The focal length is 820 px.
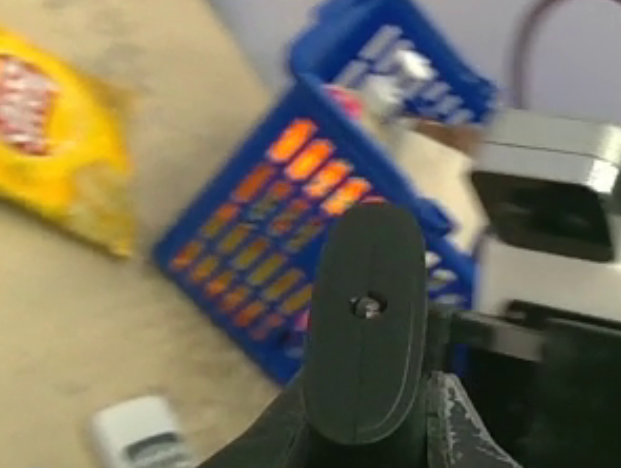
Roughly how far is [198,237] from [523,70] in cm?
39.1

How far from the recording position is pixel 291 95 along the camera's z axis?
0.50m

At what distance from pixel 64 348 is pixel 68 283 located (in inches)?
2.00

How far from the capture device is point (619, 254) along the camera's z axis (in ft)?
0.77

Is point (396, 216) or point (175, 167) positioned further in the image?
point (175, 167)

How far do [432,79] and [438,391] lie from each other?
0.63 meters

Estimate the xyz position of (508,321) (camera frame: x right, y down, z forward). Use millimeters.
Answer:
(62, 27, 251)

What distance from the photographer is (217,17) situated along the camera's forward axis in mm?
940

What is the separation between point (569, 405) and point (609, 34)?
24.13 inches

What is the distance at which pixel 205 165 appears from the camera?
2.422 ft

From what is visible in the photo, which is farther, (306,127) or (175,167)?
(175,167)

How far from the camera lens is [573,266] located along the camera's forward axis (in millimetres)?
245

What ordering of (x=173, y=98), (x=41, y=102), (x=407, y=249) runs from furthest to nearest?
(x=173, y=98), (x=41, y=102), (x=407, y=249)

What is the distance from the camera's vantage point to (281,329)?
0.61 metres

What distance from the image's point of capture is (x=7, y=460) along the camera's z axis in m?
0.46

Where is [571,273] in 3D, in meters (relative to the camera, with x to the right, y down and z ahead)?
(0.080, 0.012, 0.245)

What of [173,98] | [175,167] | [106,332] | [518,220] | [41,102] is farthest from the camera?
[173,98]

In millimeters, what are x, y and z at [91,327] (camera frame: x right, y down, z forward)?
(-138, 60, 549)

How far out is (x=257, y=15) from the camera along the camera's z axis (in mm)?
934

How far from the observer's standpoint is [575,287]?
0.24 metres

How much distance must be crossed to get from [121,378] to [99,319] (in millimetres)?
43

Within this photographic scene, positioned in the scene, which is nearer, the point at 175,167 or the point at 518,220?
the point at 518,220

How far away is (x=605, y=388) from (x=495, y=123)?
8.1 cm
